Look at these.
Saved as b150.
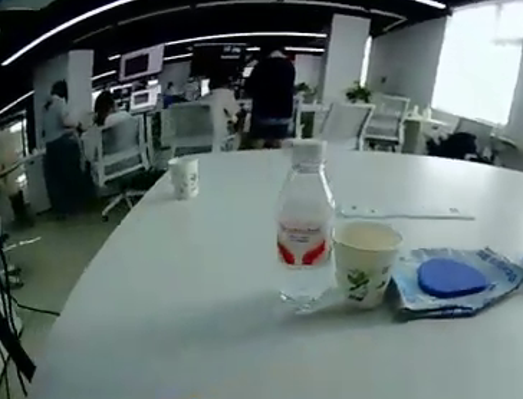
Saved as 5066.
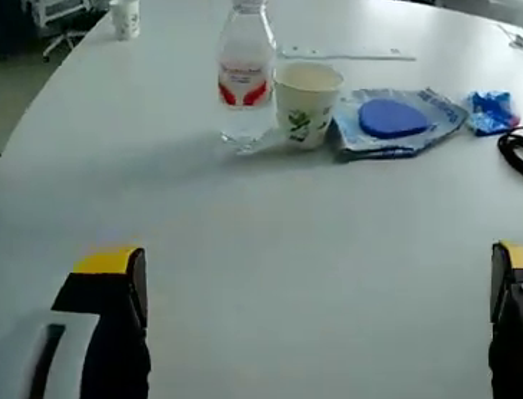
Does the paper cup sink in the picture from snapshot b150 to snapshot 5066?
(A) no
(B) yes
(A)
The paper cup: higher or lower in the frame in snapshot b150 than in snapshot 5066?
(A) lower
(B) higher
(A)
